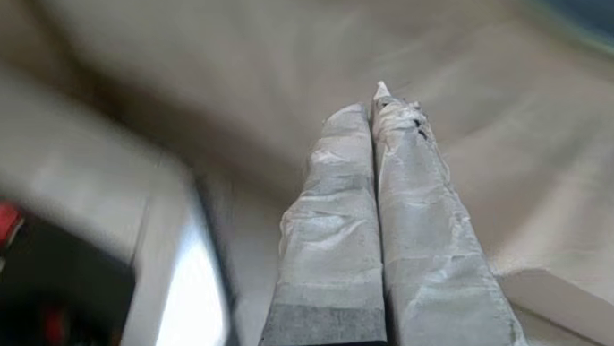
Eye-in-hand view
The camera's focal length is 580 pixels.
(1) Can you tell how far the spot at pixel <282, 24> is from the camera?
Solution: 34.9 cm
(2) Can you tell how far the spot at pixel <546, 10> is from the camera?
Solution: 30.2 cm
(3) Can you tell how far the spot at pixel <295, 60> is from the camera?
Solution: 36.5 cm
(4) Can you tell how far the spot at pixel <613, 170> is from the camera?
Solution: 32.4 cm
(5) Can you tell how far the spot at pixel <288, 32> is from the camera?
Solution: 35.1 cm
(6) Can you tell how far the spot at pixel <12, 192> is from the camera?
Solution: 53.1 cm
(7) What's the distance from my viewpoint to the spot at pixel <524, 201>?
Solution: 37.7 cm
(8) What's the as-the-crow-flies distance from the spot at pixel <546, 10> to the spot at pixel <288, 32>?
Solution: 14.9 cm
